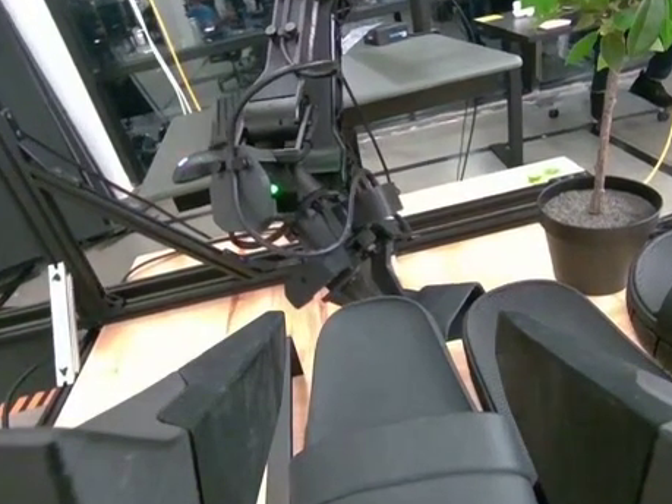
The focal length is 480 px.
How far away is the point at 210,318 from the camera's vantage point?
2.081 ft

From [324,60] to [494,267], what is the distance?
328 millimetres

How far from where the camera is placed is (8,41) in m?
2.769

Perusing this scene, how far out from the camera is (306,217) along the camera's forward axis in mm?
440

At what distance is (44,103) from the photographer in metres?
2.949

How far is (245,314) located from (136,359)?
142mm

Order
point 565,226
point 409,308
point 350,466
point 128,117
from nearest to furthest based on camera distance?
point 350,466 < point 409,308 < point 565,226 < point 128,117

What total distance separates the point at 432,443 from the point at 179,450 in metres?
0.137

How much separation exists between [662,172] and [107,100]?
3.631 meters

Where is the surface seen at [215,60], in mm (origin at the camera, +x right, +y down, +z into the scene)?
(-862, -1378, 3409)

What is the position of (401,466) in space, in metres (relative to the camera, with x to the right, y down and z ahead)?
(0.024, 0.077, 0.169)

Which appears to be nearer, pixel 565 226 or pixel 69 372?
pixel 565 226

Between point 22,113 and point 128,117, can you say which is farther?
point 128,117

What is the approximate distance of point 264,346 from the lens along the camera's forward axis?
0.086 meters

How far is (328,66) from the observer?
0.461 meters

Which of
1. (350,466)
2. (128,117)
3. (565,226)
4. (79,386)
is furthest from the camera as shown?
(128,117)

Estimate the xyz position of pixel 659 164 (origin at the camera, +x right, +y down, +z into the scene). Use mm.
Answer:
(1682, -453, 2375)

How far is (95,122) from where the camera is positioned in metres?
3.418

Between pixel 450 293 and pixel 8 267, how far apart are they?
127.90 inches

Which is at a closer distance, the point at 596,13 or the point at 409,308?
the point at 409,308

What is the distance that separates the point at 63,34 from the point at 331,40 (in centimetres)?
351.7

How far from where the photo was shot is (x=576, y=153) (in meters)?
2.745

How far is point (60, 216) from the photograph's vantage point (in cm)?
60.1
